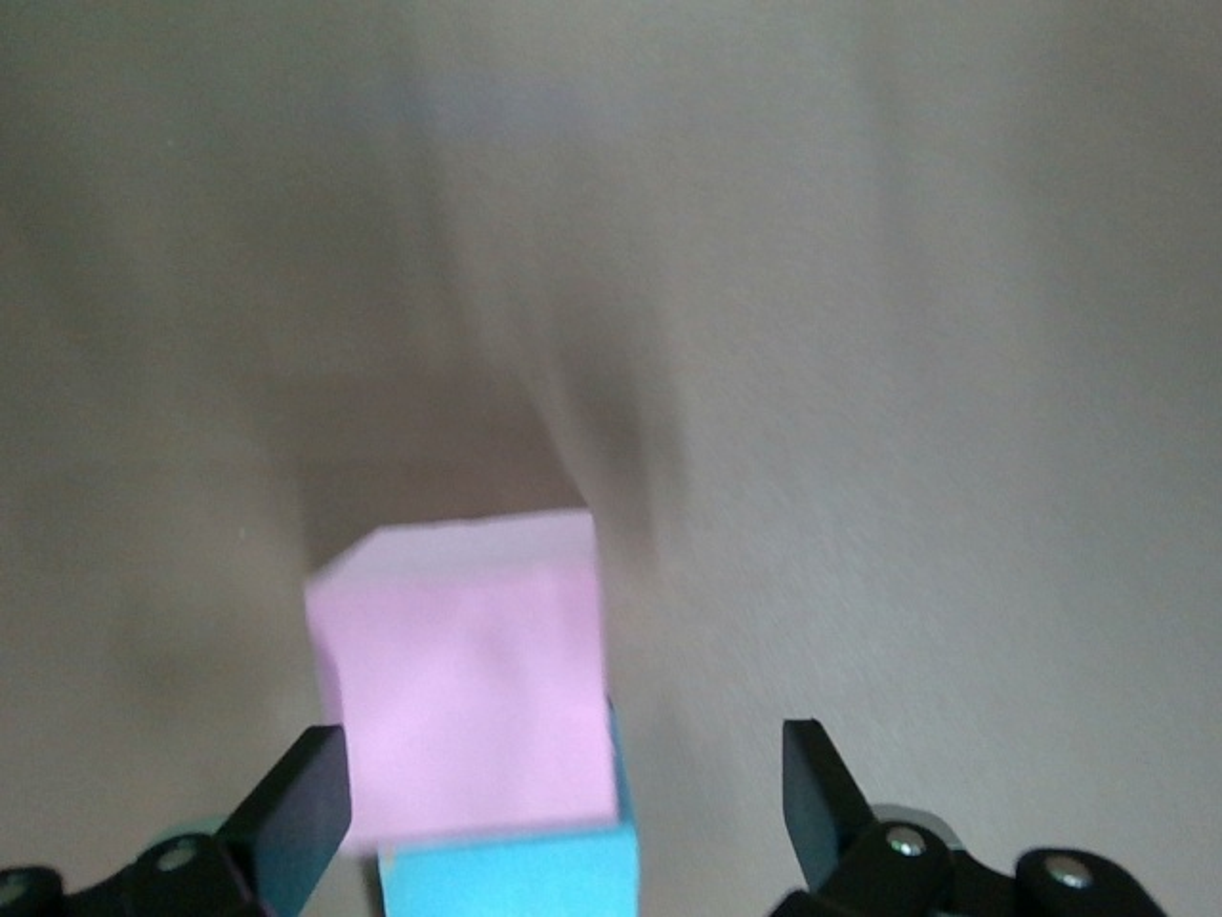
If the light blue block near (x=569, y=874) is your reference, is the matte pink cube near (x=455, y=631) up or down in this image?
up
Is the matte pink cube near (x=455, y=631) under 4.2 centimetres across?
nope
